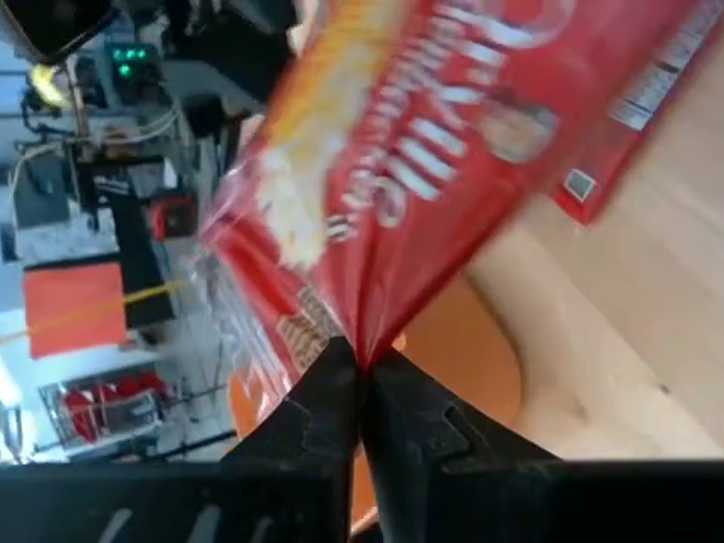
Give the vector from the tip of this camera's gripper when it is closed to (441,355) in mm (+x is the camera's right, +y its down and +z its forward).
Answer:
(42, 25, 159)

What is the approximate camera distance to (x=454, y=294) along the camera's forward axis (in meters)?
0.31

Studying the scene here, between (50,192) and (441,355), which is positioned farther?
(50,192)

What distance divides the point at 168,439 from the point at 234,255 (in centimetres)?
471.7

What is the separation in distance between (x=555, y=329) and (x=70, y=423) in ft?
15.46

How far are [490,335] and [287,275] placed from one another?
205 mm

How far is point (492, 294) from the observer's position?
1.042 ft

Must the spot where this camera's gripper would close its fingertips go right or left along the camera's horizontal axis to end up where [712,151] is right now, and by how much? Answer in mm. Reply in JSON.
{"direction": "right", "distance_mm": 137}

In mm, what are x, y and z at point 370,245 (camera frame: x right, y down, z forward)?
(1, -6, 104)

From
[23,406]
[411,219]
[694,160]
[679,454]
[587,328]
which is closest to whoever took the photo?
[411,219]

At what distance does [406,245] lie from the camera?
0.333 ft

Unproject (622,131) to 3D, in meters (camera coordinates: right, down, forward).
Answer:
(0.112, -0.061, 0.222)

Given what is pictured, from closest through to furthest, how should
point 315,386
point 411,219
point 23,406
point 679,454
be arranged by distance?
1. point 315,386
2. point 411,219
3. point 679,454
4. point 23,406

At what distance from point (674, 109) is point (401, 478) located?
20.9cm

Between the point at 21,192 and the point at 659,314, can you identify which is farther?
the point at 21,192

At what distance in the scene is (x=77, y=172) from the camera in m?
3.92

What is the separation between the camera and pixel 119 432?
4135 mm

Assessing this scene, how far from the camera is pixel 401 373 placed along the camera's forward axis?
0.277 feet

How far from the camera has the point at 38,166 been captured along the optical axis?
3.95 m

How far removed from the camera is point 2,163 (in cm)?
396.0

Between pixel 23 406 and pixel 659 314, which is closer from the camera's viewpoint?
pixel 659 314

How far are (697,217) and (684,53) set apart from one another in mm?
65

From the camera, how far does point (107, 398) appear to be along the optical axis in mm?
4137

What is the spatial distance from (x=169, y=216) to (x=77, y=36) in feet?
14.16

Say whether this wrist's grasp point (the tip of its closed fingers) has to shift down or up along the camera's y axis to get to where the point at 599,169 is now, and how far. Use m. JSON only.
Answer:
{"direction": "up", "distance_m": 0.067}

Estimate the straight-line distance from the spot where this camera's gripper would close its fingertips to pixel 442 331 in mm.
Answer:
178

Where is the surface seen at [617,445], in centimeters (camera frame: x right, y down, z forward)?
(13.1, 9.0, 26.1)
